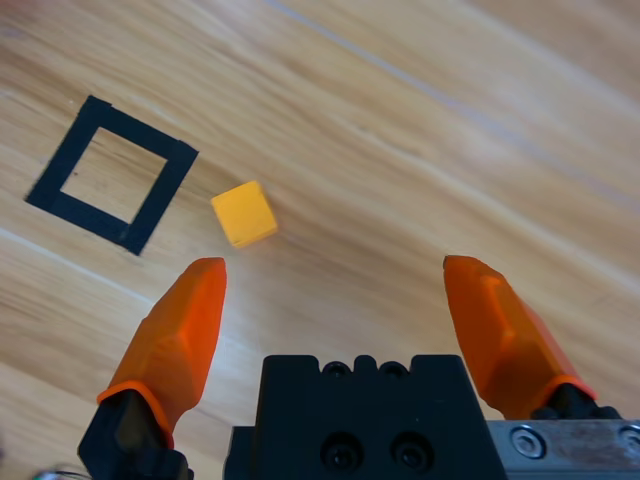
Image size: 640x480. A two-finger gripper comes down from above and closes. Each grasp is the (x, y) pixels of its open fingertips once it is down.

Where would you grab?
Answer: [[213, 234], [278, 205]]

